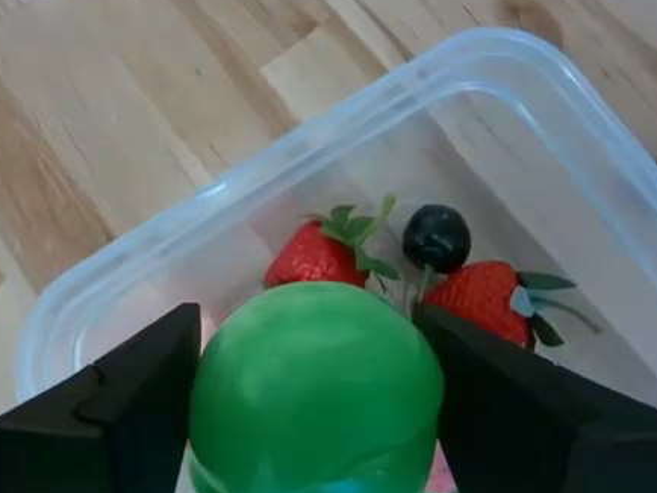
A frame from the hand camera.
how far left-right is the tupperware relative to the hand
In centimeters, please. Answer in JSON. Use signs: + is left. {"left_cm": -10.3}
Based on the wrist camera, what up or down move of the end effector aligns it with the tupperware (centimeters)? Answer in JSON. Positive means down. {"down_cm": -5.8}
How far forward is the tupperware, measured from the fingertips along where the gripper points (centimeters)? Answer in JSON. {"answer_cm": 12.2}
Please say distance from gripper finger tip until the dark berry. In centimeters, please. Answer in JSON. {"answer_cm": 8.0}
